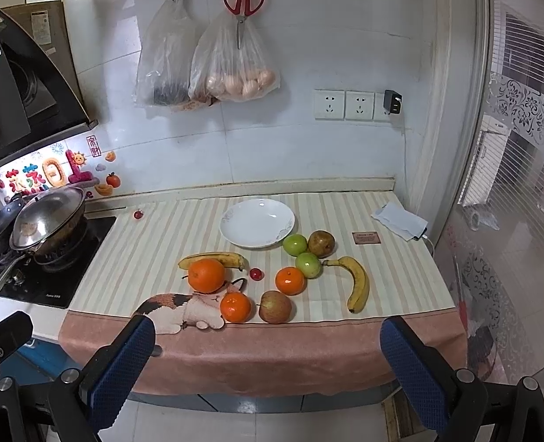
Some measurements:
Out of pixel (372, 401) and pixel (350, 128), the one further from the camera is pixel (372, 401).
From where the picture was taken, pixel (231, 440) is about 35.1 inches away.
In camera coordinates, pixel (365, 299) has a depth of 22.1 inches.
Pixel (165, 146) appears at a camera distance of 31.9 inches.
